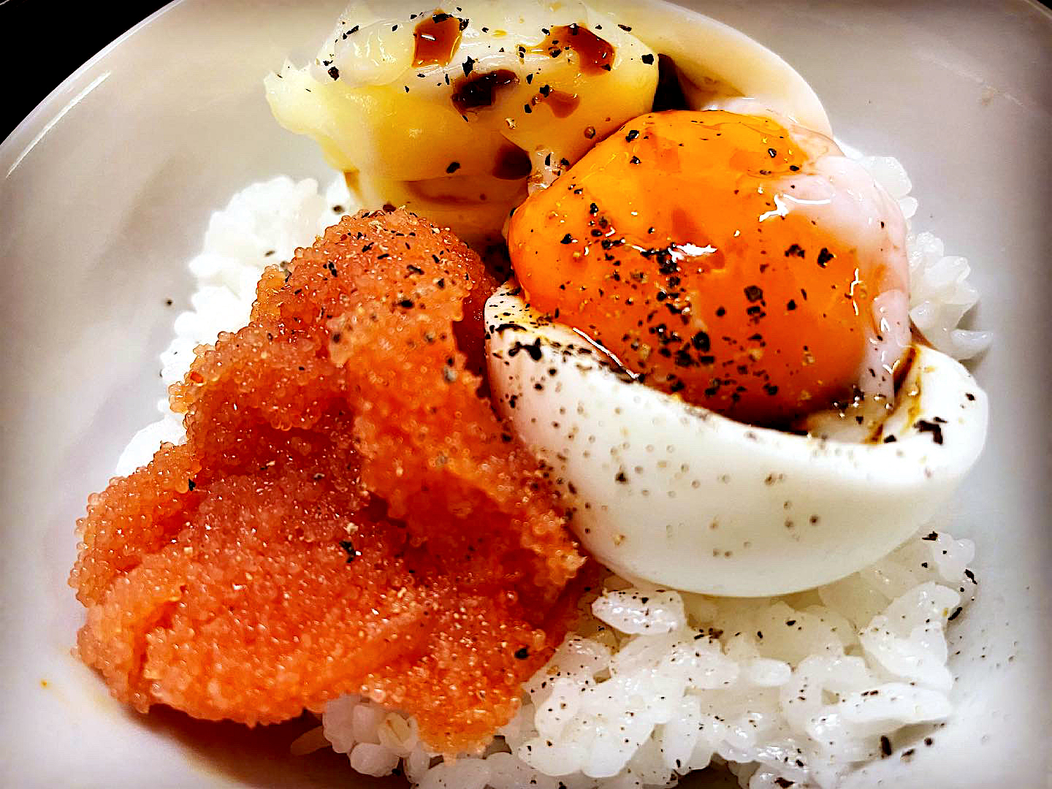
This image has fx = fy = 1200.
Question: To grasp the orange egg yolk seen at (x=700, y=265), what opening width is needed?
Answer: Around 3.3 cm across.

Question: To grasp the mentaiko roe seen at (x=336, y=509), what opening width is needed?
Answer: Around 4.4 cm across.

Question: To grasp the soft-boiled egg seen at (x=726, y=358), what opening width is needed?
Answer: Around 4.0 cm across.

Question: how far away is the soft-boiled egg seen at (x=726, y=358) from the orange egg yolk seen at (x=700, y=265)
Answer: Somewhere around 0.9 cm.

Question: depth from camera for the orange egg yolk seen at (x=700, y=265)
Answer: It's 11.2 cm away.

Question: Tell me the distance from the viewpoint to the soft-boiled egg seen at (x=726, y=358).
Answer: Its depth is about 11.1 cm.

